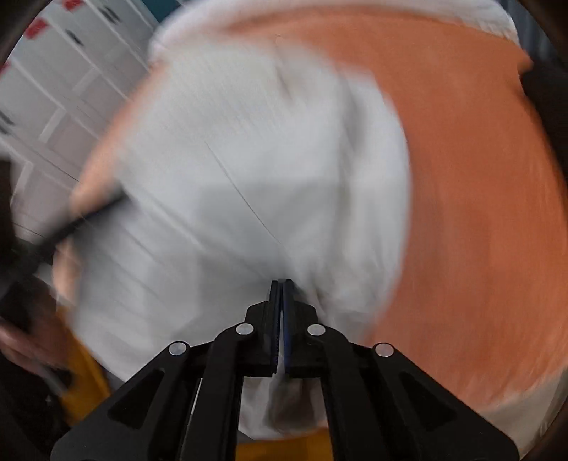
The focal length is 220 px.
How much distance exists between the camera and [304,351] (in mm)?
70

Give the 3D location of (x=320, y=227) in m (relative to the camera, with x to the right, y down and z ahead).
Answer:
(0.019, -0.002, 0.125)

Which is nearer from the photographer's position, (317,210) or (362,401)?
(362,401)

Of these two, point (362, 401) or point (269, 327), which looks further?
point (269, 327)

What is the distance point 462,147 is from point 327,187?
194mm

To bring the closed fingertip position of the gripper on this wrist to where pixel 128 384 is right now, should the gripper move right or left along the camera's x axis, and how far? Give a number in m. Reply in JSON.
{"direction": "left", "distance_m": 0.051}

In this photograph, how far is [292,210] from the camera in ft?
0.42

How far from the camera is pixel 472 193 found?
0.16 metres

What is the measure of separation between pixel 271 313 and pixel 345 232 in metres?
0.06

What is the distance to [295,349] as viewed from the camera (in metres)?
0.07

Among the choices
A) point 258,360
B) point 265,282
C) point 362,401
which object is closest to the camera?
point 362,401

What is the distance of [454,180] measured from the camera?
17.1 centimetres

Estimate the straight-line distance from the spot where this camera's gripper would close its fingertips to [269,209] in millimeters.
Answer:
51

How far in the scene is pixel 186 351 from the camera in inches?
2.48

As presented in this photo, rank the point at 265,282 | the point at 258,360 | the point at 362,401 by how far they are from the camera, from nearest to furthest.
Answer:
the point at 362,401
the point at 258,360
the point at 265,282

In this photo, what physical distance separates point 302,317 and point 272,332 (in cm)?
1.6

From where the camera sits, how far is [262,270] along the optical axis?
0.12 m

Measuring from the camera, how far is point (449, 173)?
174 mm

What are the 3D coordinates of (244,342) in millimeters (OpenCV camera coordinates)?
(-15, 41, 72)

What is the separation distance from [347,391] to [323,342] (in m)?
0.02

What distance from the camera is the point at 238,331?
7.6cm

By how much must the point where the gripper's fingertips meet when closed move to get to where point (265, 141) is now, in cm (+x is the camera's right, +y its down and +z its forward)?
(-1.6, -9.8, 1.3)

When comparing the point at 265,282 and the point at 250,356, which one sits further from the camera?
the point at 265,282

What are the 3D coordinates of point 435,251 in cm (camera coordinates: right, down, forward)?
(13.0, 1.8, 16.0)

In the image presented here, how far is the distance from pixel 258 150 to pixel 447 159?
19.4 centimetres

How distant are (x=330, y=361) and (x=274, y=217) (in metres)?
0.09
